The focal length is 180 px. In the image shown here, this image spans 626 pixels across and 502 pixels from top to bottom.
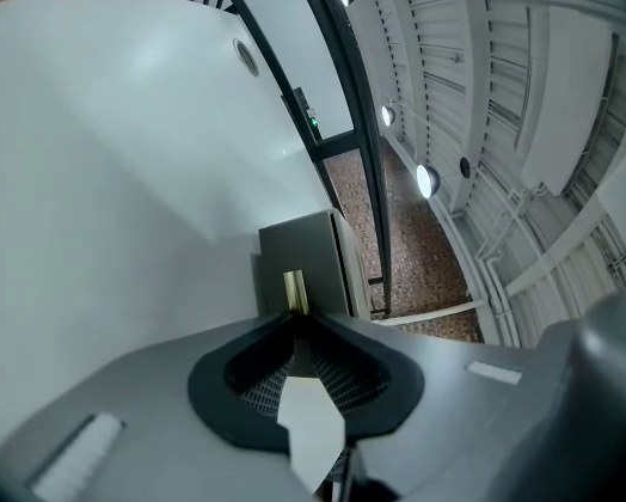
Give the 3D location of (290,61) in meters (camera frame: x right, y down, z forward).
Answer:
(-0.547, -5.255, 3.405)

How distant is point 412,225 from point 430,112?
8.903 ft

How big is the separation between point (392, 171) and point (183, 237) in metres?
5.51

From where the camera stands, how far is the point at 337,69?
36.4 centimetres

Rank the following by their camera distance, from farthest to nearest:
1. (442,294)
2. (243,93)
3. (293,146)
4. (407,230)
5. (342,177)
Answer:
(342,177) > (407,230) > (442,294) > (293,146) > (243,93)

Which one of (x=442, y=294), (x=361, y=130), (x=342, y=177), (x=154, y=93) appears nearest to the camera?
(x=154, y=93)

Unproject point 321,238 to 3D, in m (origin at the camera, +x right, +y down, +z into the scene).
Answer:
(0.007, -0.010, 0.138)

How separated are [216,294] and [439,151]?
16.843 ft

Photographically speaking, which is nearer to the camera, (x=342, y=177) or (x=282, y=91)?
(x=282, y=91)

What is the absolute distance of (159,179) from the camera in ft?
0.24

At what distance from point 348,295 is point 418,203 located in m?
4.55

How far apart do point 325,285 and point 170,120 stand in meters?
0.16

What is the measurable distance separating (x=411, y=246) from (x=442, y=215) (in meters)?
1.04

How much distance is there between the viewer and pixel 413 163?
4349 mm

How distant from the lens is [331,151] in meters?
0.60

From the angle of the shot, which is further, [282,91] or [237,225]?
[282,91]

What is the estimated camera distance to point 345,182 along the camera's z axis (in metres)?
5.03

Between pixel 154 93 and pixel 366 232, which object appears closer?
pixel 154 93

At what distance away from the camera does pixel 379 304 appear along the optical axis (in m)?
3.28

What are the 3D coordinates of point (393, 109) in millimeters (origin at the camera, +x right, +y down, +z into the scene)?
(2680, -4447, 4494)

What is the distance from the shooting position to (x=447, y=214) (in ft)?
10.64

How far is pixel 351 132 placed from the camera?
21.94 inches

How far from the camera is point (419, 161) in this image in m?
4.32
